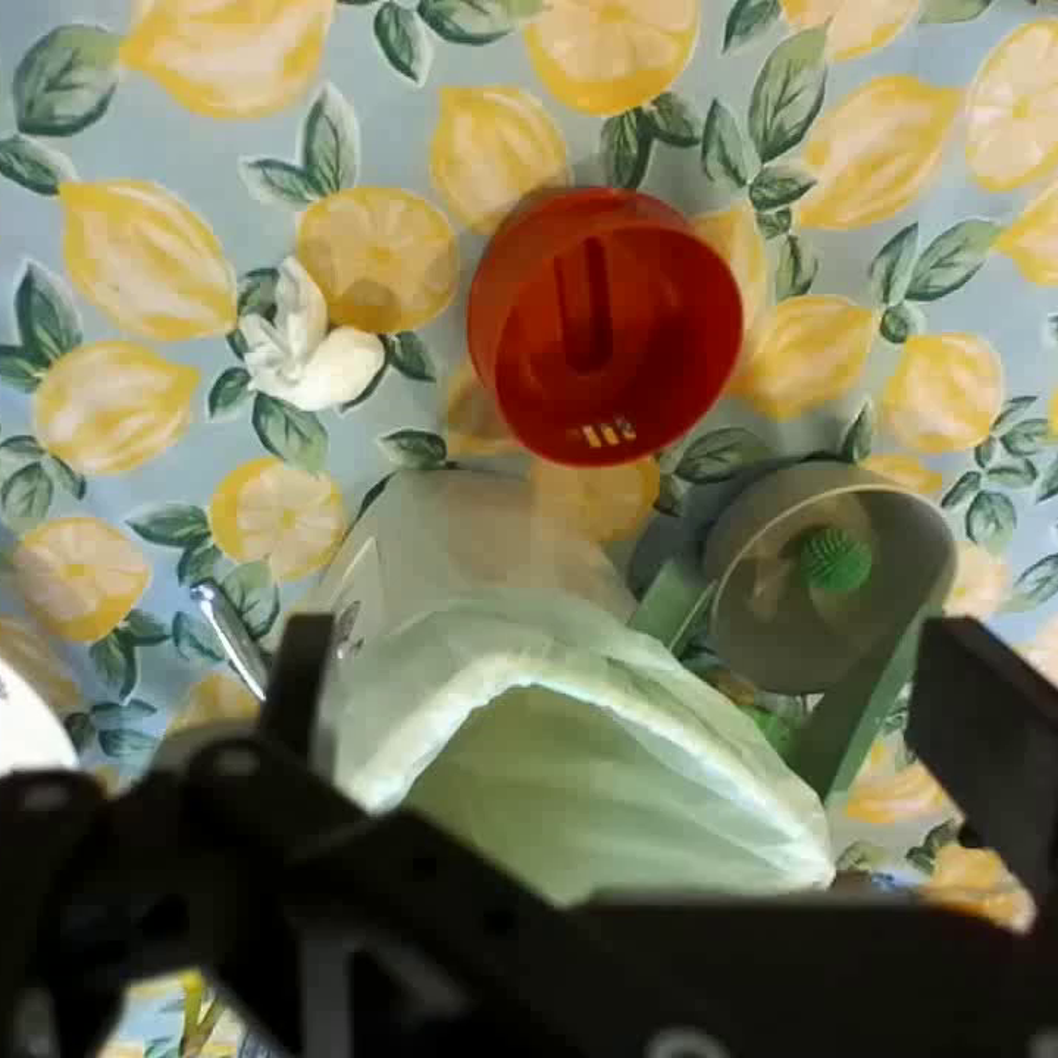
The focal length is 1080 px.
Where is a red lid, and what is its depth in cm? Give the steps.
Location: (604, 321)
Edge pixels: (504, 224), (691, 425)
Size in the image = sqrt((691 - 504)**2 + (425 - 224)**2) = 275 px
Physical size ~ 13.3 cm
Depth = focal length * physical size / size in the image = 1080 * 13.3 / 275 = 52.2 cm
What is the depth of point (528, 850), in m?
0.539
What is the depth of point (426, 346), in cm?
55.0
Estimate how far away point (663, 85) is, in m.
0.497
